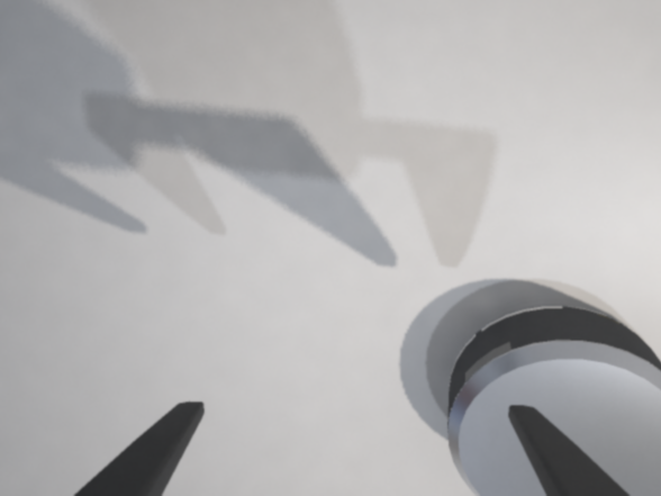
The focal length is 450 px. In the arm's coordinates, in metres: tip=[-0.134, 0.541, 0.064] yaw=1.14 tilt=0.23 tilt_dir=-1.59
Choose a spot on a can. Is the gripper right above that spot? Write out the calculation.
Can: at (576, 394)
Going straight down, the gripper lands at: (393, 295)
Offset right in the picture ≈ 0.068 m
Offset up in the picture ≈ -0.012 m
Picture right, in the arm's axes = (cos(yaw), sin(yaw)) = (cos(1.14), sin(1.14)) = (0.418, 0.909)
Picture up, in the arm's axes = (-sin(yaw), cos(yaw)) = (-0.909, 0.418)
Move = offset right · picture right + offset up · picture up = 0.068 · (0.418, 0.909) + (-0.012) · (-0.909, 0.418) = (0.039, 0.057) m
New position = tip + move = (-0.134, 0.541) + (0.039, 0.057) = (-0.095, 0.598) m
Length of the move = √(0.039² + 0.057²) = 0.069 m
Lined up (within 0.02 m)? 0.069 ≥ 0.02, so no
